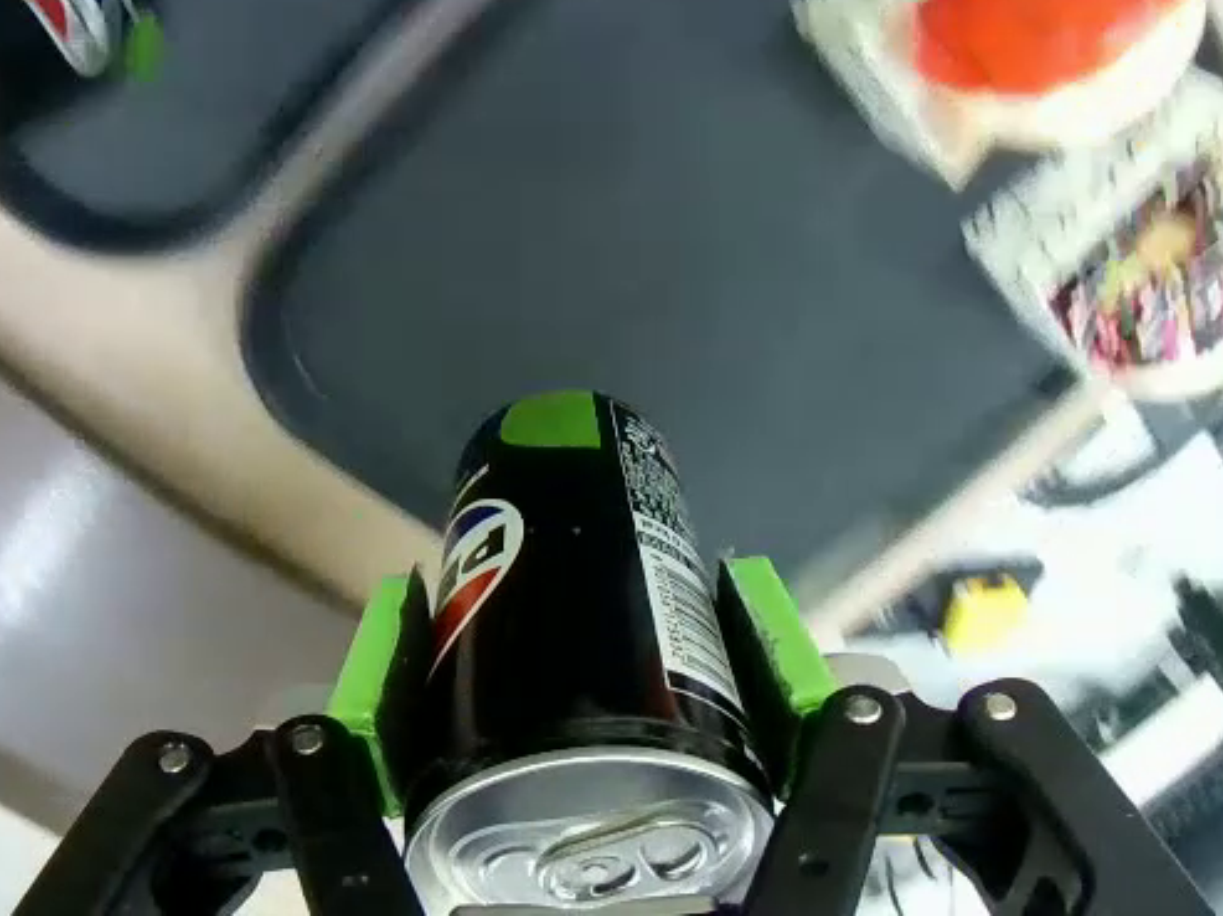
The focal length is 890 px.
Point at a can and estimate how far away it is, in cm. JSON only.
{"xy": [591, 778], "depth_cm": 9.4}
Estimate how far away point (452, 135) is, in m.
0.265
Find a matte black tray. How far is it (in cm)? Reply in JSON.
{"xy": [628, 197], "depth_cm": 28.1}
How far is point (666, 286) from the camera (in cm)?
29.8
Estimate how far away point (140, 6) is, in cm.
22.5
